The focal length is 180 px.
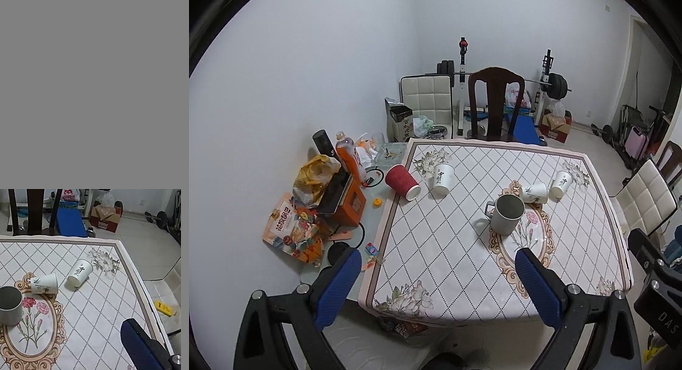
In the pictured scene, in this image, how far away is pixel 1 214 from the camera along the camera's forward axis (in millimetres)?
2175

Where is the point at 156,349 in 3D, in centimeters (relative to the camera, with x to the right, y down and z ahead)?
(3.7, 3.7, 9.0)

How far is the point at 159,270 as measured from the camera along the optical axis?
6.846 feet

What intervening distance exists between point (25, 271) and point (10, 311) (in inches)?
9.79

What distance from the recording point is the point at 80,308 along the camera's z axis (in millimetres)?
613

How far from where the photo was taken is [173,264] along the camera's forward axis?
2273 mm

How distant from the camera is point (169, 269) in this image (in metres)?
2.150

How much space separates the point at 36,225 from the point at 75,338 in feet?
3.571

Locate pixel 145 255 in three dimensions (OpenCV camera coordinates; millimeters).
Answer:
(702, -281, 2229)

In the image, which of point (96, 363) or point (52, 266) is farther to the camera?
point (52, 266)

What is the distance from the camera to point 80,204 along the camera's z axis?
7.710 feet

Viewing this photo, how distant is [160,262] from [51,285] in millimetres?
1949

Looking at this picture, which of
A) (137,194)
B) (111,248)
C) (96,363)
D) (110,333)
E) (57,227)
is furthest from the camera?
(137,194)

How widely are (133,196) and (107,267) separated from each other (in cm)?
235.2

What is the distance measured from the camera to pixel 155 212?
3027 mm

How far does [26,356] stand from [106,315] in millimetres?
290

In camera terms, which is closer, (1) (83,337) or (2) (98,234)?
(1) (83,337)

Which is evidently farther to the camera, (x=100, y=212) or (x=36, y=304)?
(x=100, y=212)

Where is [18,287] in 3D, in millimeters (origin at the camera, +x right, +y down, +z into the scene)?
(-247, 28, 600)

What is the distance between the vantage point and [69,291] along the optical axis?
647 mm

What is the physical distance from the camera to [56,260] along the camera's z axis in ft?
2.423

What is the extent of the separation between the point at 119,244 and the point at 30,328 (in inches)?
24.43

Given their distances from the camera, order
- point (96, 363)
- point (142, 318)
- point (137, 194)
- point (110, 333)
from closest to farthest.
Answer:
point (96, 363)
point (110, 333)
point (142, 318)
point (137, 194)
